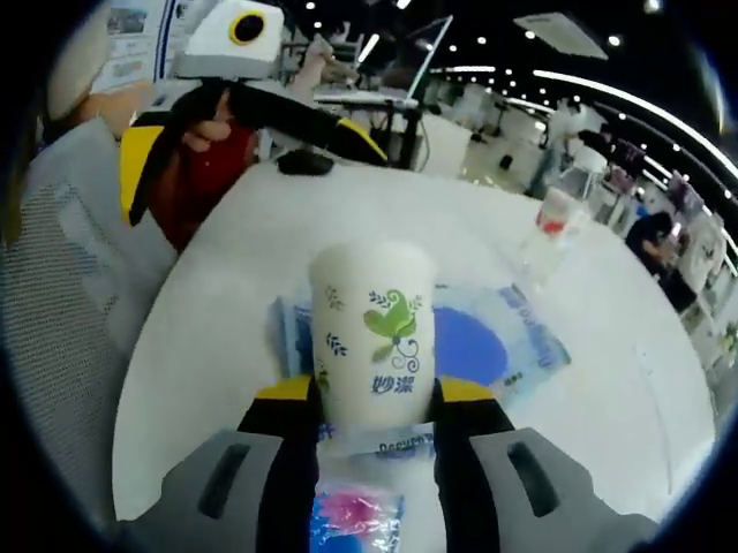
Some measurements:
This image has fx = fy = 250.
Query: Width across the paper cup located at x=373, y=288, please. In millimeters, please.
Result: 51 millimeters
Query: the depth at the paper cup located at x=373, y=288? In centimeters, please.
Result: 9.4 centimeters
